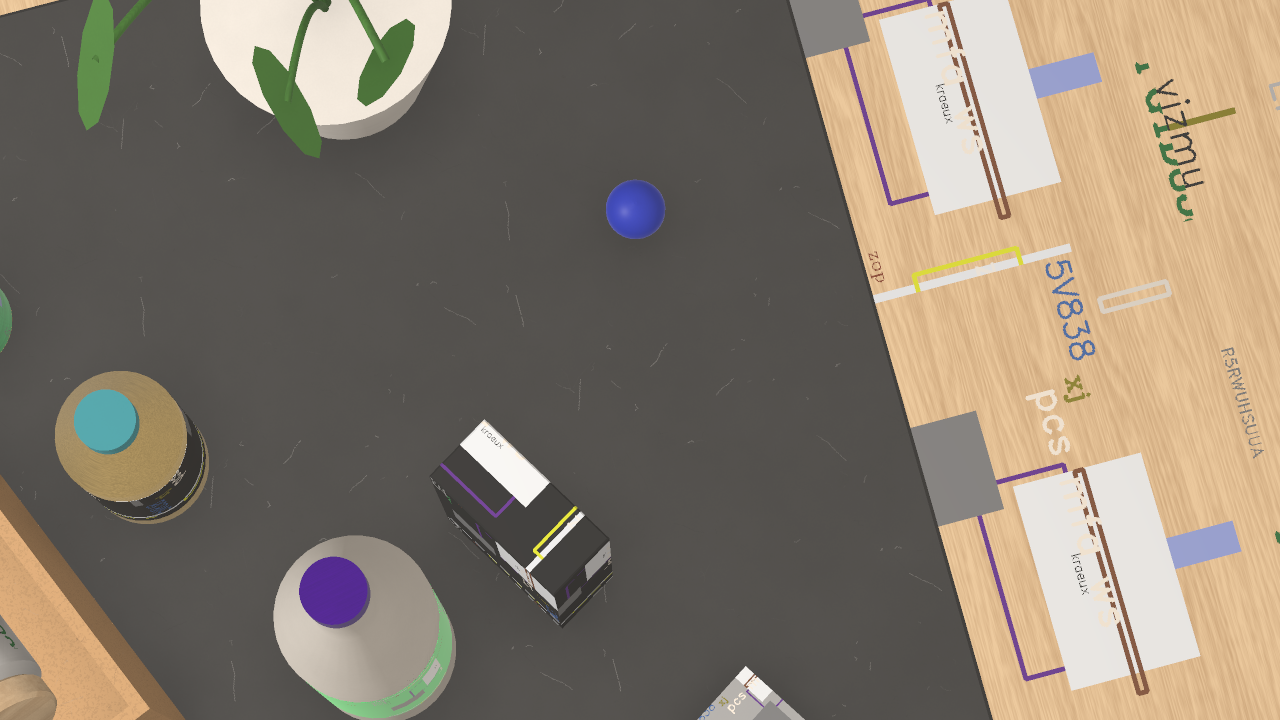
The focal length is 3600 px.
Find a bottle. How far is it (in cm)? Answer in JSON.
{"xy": [365, 628], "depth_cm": 162.6}
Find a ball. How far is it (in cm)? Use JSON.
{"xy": [635, 209], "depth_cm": 188.0}
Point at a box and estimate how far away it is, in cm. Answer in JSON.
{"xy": [523, 523], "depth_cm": 171.2}
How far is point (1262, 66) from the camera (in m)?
2.849
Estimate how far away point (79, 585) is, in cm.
184.7
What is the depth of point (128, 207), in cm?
191.2
